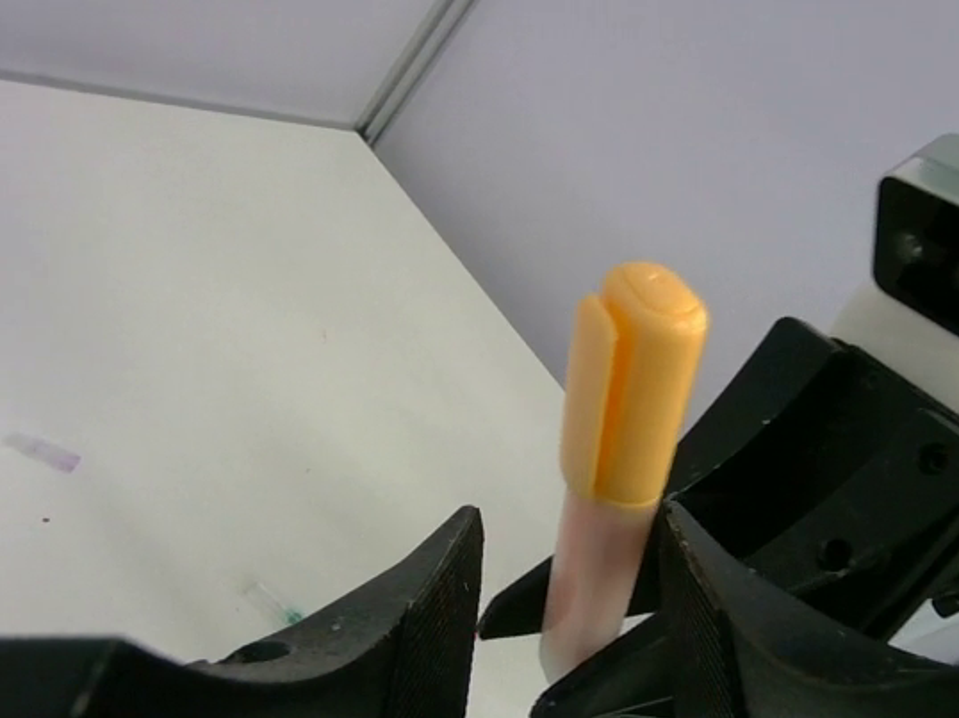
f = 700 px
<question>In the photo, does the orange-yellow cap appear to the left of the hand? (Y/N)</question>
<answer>N</answer>
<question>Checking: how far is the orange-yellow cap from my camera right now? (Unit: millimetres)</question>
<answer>I'd say 113 mm.</answer>
